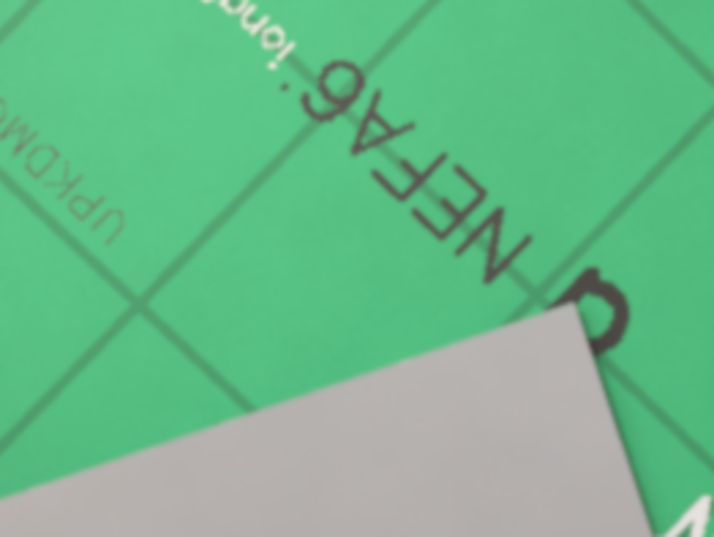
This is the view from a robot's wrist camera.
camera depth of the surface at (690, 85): 7 inches
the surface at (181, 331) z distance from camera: 7 inches
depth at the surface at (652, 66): 7 inches
